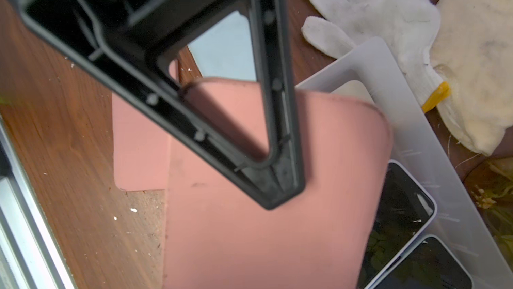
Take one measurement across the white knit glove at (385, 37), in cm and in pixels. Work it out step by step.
True span ≈ 14.4 cm
Endpoints: (305, 37), (435, 37)
Span in pixels = 435 - 305 = 130 px
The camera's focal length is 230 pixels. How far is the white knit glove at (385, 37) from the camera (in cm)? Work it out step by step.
Depth = focal length × true span / span in pixels = 230 × 14.4 / 130 = 25.5 cm
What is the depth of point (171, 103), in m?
0.067
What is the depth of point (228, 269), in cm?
8.7
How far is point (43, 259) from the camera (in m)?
0.267
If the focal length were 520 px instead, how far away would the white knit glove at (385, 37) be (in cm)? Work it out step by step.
Depth = focal length × true span / span in pixels = 520 × 14.4 / 130 = 57.6 cm
